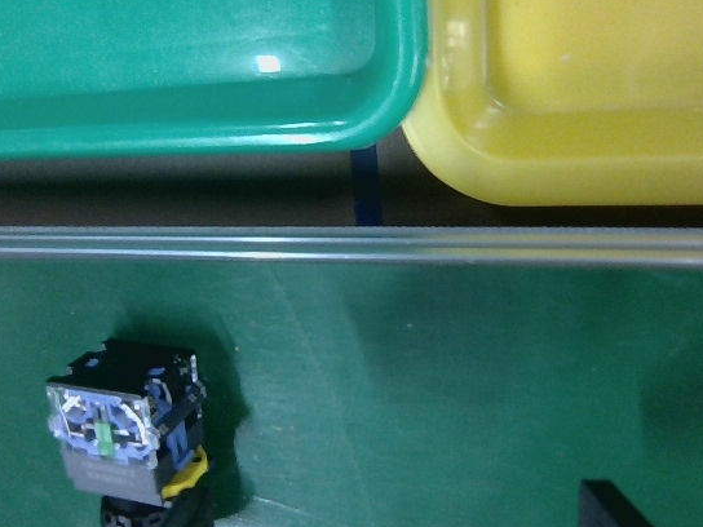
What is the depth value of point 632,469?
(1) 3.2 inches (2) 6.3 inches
2
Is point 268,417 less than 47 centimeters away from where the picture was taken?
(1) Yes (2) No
1
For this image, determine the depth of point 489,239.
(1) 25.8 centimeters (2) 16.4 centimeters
2
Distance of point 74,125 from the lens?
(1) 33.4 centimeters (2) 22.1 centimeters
2
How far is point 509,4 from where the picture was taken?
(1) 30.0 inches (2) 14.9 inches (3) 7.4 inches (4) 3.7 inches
3
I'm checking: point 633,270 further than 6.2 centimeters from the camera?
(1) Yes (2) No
1
